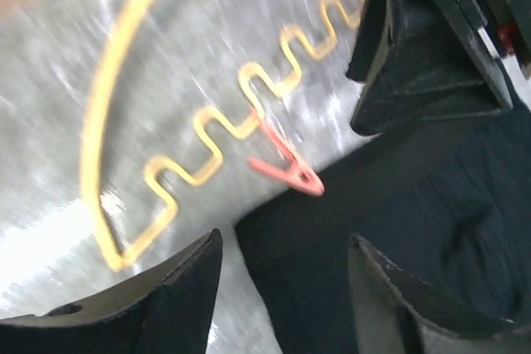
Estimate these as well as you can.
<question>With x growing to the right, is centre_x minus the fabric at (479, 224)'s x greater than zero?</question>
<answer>no</answer>
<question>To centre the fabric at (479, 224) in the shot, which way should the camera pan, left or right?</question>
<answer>right</answer>
